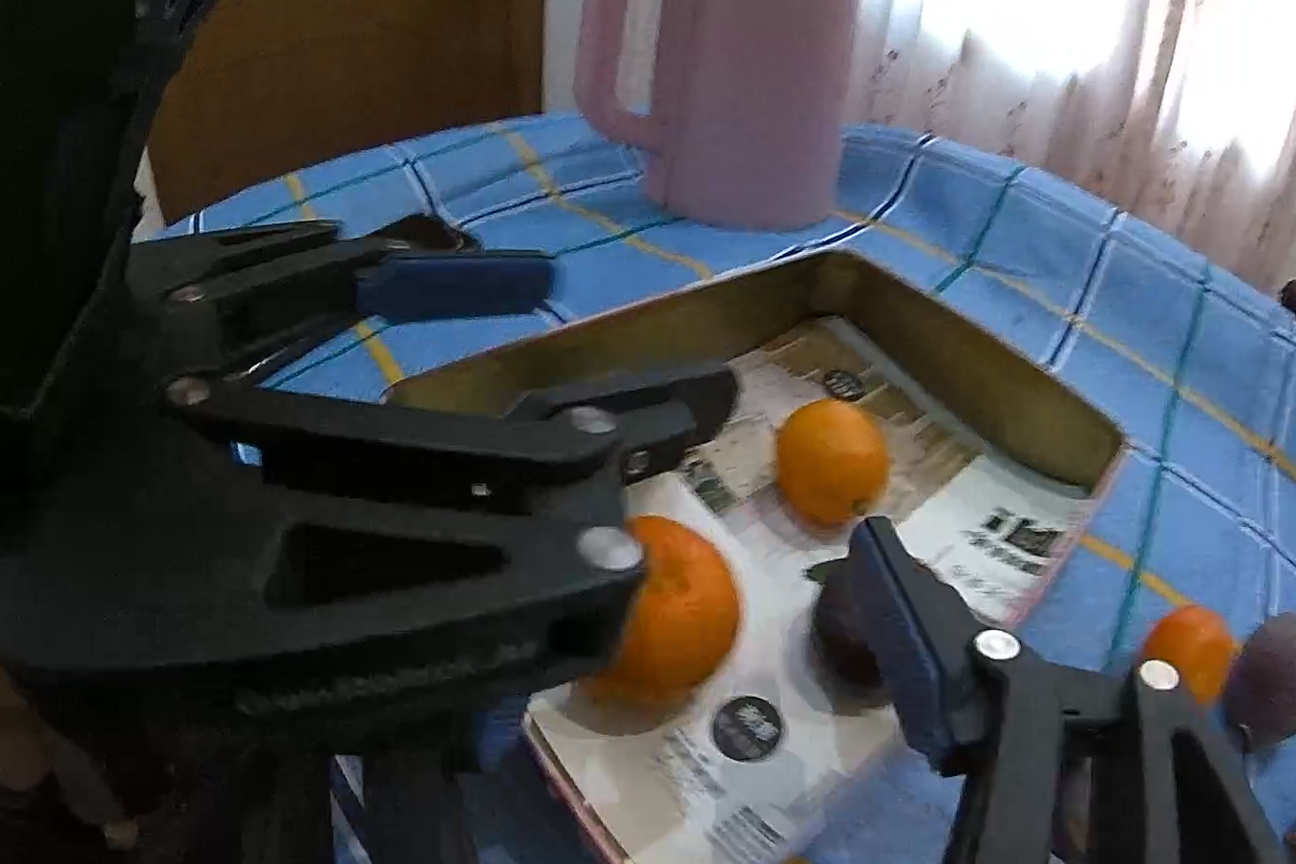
Compared with the pink jug, is the small yellow-brown round fruit at pixel [830, 444] the object that calls for a wider grip from the robot hand?
No.

A robot must reject the incorrect claim about distance to the camera. Which does it reject: the pink jug is nearer or the small yellow-brown round fruit at pixel [830, 444] is nearer?
The pink jug is nearer.

Should someone behind the camera, looking the same way, grab the blue checked cloth at pixel [1015, 245] with their right or left hand to avoid reaching across their body?
Right.

If a list named the small yellow-brown round fruit at pixel [830, 444] as the compact one and the pink jug as the bulky one, would the list contain an error?
No.

Which side edge, right or left, would the blue checked cloth at pixel [1015, 245] leave the frame through if it took the longest horizontal path out?
Left.

Rotate this image 180 degrees: would the small yellow-brown round fruit at pixel [830, 444] then appear higher than the pink jug?
Yes.

